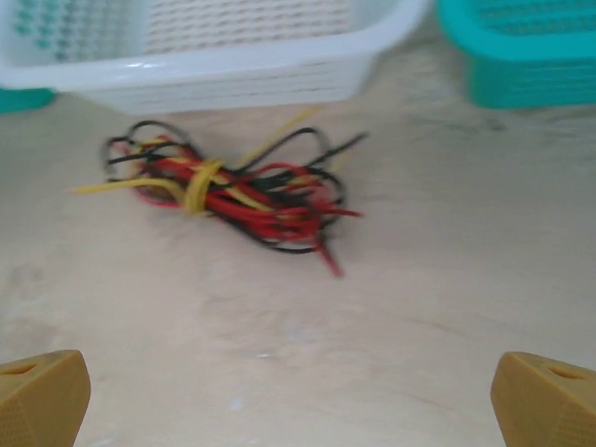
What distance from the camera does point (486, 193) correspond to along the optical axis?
0.266 meters

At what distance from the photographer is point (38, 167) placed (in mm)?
337

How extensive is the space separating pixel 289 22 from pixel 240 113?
8.4 centimetres

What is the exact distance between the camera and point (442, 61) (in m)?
0.296

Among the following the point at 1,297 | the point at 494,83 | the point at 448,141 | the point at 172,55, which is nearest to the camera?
the point at 172,55

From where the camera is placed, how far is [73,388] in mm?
89

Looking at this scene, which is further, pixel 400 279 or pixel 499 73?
pixel 400 279

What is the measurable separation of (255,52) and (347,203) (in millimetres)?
121

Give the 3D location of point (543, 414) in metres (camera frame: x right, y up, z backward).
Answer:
(0.047, -0.037, -0.078)

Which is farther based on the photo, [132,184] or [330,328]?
[132,184]

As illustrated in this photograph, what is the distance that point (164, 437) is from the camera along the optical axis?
0.853 feet

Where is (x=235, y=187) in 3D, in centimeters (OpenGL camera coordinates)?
(-4.0, 2.3, -25.7)

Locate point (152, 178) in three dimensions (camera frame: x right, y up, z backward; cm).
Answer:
(-10.1, 3.1, -27.8)

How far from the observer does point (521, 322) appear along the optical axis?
0.795ft

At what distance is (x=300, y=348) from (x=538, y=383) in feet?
0.633

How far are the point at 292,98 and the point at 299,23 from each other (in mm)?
78

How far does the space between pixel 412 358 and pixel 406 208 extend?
0.314ft

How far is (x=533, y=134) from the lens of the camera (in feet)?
0.888

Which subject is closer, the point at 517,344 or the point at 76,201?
the point at 517,344

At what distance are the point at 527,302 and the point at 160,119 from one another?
0.969 feet

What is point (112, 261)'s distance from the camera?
301mm

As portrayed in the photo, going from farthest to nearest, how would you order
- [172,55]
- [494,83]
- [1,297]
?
[1,297] → [494,83] → [172,55]

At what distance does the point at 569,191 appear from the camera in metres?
0.257
